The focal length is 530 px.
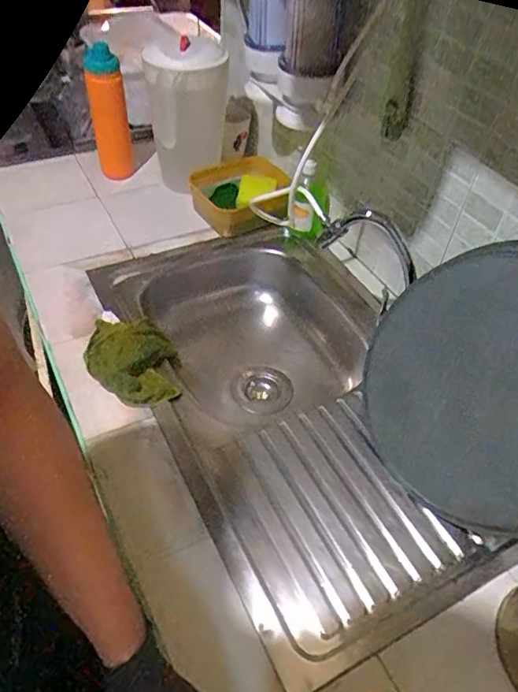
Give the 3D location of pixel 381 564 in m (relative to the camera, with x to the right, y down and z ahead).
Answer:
(0.149, 0.265, 0.643)

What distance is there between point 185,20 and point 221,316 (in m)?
0.864

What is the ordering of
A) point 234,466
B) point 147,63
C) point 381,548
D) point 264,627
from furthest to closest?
point 147,63 > point 234,466 > point 381,548 > point 264,627

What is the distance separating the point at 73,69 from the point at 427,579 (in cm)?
139.2

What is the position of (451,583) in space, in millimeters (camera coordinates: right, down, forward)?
(231, 285, 637)

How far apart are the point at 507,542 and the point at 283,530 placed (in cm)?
27.7

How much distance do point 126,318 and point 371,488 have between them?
18.85 inches

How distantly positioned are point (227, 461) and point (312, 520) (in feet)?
0.459

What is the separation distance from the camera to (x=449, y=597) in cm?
62.7

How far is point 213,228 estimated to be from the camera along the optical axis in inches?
44.25

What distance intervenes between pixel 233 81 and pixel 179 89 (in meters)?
0.166

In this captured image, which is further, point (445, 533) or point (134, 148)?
point (134, 148)

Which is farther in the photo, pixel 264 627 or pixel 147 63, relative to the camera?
pixel 147 63

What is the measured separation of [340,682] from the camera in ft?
1.794

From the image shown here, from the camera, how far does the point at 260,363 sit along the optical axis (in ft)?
3.461

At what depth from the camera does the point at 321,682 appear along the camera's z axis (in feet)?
1.803

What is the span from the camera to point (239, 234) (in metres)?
1.092

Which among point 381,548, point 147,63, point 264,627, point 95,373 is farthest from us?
point 147,63

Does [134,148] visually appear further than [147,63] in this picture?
Yes

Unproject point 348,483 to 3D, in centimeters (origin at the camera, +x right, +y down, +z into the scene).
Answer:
(12.2, 18.7, 72.1)

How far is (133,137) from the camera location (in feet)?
3.863

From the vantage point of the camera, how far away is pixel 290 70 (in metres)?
0.857

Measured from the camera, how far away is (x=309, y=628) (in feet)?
1.952
